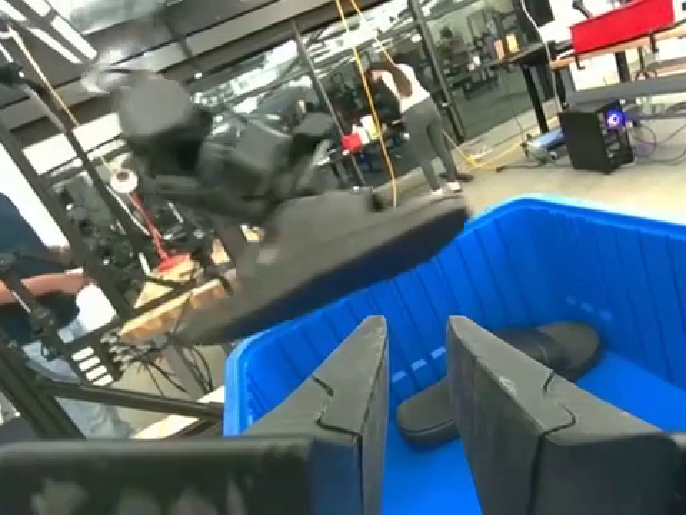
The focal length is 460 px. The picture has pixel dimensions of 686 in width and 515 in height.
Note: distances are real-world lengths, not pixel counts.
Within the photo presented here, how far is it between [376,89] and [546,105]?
171.8cm

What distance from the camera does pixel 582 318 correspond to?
0.58 meters

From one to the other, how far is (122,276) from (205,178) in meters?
1.76

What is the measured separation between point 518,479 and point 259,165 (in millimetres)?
347

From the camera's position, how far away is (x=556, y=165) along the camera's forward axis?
384.9 cm

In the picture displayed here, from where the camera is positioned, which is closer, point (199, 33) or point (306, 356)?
point (306, 356)

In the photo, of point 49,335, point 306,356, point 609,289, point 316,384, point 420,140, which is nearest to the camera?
point 316,384

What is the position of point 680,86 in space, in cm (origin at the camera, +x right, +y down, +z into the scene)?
(211.5, -107.0, 271.4)

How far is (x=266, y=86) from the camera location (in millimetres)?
4810

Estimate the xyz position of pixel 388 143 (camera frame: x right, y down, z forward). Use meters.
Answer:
(0.467, -1.161, 4.729)

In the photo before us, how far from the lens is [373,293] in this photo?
59.1cm

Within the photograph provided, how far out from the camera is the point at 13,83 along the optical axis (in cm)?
209.3

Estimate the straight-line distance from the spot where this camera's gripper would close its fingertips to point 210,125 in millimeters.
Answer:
344

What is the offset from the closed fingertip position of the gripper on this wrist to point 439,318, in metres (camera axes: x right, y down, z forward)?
(0.111, 0.064, 0.511)

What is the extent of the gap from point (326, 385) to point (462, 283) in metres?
0.57

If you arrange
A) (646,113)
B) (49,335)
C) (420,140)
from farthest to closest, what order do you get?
(420,140) > (646,113) > (49,335)

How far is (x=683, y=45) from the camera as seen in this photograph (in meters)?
2.89

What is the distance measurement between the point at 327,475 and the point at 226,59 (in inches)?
204.59

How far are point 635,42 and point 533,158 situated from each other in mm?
1400

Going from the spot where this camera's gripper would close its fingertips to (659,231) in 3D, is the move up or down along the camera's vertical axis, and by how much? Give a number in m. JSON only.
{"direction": "up", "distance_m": 0.042}

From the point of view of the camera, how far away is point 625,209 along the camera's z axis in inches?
17.73

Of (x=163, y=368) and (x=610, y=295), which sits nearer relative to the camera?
(x=610, y=295)

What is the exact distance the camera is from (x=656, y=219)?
404 millimetres

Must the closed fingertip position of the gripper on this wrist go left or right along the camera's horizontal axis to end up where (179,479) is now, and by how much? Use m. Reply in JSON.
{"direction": "left", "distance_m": 0.032}

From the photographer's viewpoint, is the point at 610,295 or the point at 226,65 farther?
the point at 226,65

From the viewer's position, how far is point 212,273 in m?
1.83

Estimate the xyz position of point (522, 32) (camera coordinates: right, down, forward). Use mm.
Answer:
(1569, -1969, 3916)
